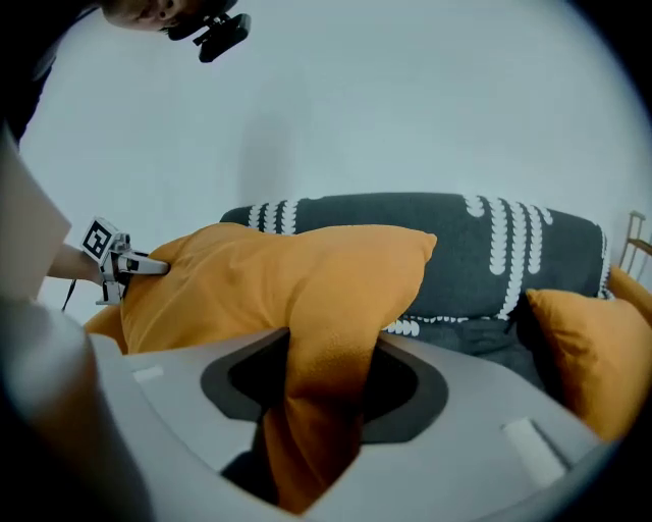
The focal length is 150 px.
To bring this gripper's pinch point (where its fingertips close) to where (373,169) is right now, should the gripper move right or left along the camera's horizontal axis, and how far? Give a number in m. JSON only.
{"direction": "right", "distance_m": 0.122}

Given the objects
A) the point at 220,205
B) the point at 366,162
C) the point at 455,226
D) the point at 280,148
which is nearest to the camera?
the point at 455,226

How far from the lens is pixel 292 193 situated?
43.1 cm

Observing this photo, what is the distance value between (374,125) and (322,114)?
0.136 metres

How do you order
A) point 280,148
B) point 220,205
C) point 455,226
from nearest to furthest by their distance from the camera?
point 455,226, point 280,148, point 220,205

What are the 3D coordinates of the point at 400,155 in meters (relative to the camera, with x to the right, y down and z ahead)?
(0.176, -0.233, 0.305)

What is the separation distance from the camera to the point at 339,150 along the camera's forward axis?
0.344 metres

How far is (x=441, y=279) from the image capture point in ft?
0.964

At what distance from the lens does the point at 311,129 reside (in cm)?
34.0

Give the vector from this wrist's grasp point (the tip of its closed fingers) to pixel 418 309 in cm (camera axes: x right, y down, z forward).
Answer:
(22.6, 7.8, 21.7)

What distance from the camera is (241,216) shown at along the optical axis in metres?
0.466

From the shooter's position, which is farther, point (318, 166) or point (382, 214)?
point (318, 166)

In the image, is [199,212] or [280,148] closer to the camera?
[280,148]

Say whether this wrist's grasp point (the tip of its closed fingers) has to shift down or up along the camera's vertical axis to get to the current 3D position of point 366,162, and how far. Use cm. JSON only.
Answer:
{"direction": "up", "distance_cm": 27.7}

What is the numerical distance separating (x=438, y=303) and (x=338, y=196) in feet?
1.176

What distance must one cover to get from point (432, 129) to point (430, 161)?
0.077 m

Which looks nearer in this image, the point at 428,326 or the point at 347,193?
the point at 428,326

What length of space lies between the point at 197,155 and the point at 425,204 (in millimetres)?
864

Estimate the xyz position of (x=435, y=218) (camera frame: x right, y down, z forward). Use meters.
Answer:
(0.237, -0.077, 0.288)

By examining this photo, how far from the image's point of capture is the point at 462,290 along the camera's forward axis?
0.913ft

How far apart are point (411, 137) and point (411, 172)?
0.086m

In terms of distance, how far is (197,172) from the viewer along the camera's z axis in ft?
1.706

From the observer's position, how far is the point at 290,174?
410 millimetres

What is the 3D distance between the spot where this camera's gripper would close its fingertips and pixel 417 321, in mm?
323

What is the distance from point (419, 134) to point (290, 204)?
370 millimetres

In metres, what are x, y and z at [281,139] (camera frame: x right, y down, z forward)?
(-0.127, -0.330, 0.371)

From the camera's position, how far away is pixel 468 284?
27.2 cm
